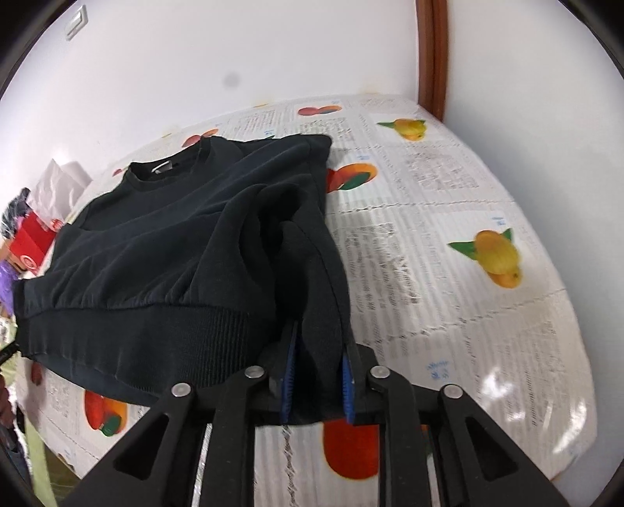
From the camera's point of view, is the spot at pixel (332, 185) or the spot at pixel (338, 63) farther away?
spot at pixel (338, 63)

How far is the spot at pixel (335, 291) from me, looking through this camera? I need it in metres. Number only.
0.113

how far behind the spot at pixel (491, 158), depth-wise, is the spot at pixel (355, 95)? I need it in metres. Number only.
0.115

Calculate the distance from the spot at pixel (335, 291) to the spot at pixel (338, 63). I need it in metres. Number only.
0.524

